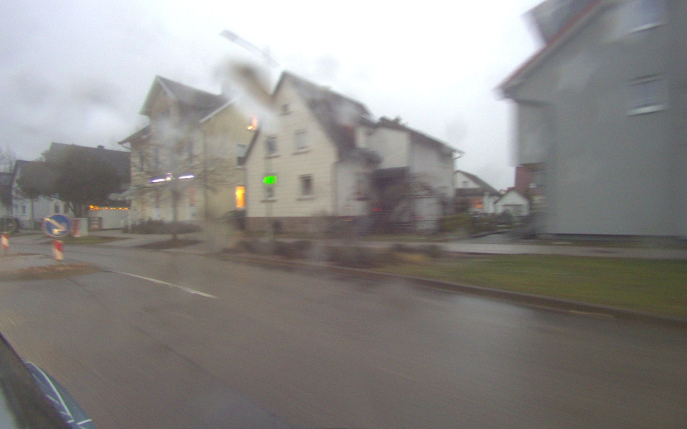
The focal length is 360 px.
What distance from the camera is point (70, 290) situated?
7.74 metres

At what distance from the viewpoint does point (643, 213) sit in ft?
38.9

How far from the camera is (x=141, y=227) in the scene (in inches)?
1313

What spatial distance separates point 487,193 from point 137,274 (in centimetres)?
5397

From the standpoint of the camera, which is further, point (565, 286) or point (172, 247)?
point (172, 247)

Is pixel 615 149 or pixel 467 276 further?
pixel 615 149

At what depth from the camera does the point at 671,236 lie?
11396mm

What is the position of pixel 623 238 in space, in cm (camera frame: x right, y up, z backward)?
(977, -83, -1221)

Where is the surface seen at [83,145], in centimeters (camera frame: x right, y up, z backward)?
(-684, 178, -960)

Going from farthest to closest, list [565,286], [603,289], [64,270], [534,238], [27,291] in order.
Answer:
[534,238], [64,270], [27,291], [565,286], [603,289]

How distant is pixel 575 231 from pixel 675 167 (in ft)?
11.0

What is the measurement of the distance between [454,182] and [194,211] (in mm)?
22940

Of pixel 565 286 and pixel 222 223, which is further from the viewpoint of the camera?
pixel 222 223

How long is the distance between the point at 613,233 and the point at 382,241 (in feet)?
28.6

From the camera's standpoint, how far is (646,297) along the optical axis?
5749 mm

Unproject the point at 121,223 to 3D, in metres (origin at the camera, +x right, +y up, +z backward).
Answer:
(-23.73, -1.08, -39.13)

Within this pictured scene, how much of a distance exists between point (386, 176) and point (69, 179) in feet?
109

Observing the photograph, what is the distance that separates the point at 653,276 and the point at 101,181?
46.9 metres

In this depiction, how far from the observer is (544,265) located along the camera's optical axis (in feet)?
28.2

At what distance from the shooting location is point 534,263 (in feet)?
29.3

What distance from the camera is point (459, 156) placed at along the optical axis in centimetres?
3264

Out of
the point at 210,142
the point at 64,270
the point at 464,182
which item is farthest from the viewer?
the point at 464,182

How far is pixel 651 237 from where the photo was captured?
1179 cm
